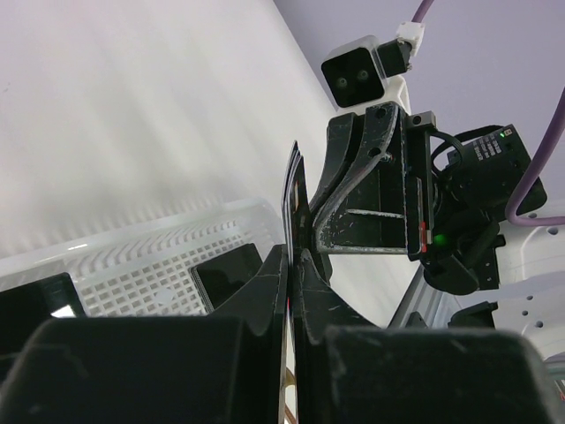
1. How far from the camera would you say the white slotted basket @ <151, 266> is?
Approximately 28.5 centimetres
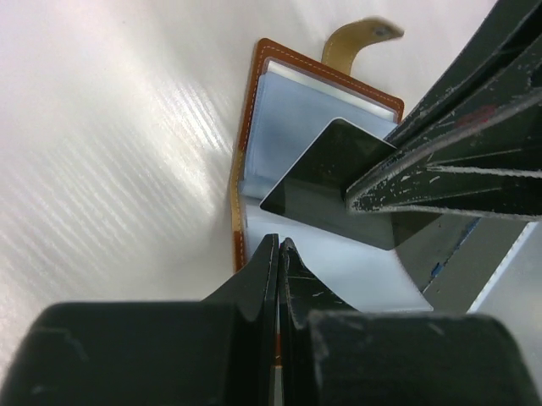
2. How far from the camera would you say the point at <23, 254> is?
Approximately 12.4 centimetres
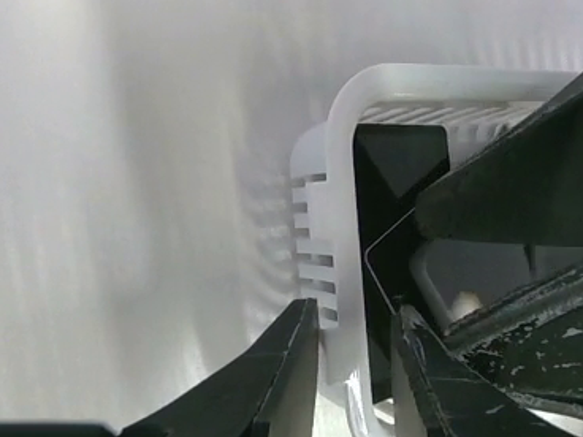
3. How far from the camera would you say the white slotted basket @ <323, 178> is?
Approximately 16.5 centimetres
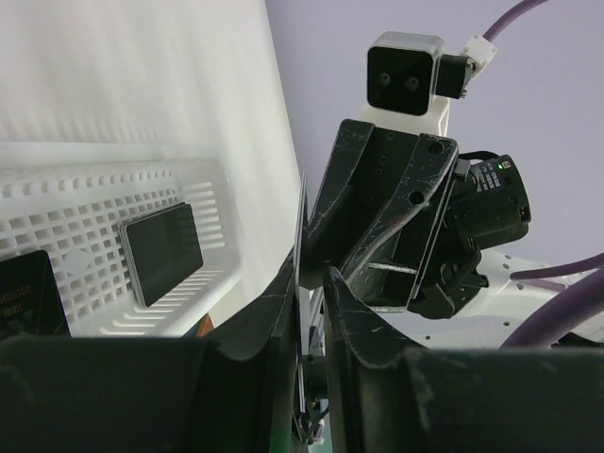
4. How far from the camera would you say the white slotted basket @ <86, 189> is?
Approximately 20.6 centimetres
